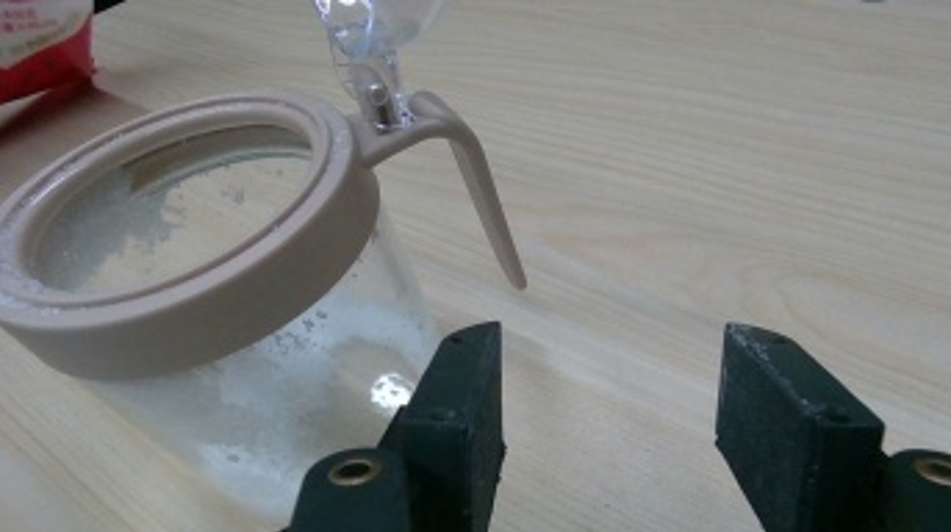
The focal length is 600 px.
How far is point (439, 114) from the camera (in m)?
0.142
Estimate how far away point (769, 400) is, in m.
0.084
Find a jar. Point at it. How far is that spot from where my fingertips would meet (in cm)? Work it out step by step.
Where the fingertips would meet: at (609, 367), depth ≈ 11.2 cm
Jar: at (192, 272), depth ≈ 10.7 cm
Ahead = object depth − fingertip depth = 10.7 − 11.2 = -0.5 cm
Right of the fingertips ≈ -7.5 cm
Down from the fingertips ≈ -1.7 cm
Distance = √(ahead² + right² + down²) = √((-0.5)² + (-7.5)² + (-1.7)²) = 7.7 cm
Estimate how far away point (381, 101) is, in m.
0.132
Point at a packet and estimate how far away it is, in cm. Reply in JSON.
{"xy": [34, 59], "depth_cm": 35.1}
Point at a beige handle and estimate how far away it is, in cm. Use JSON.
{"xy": [439, 123], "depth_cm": 14.1}
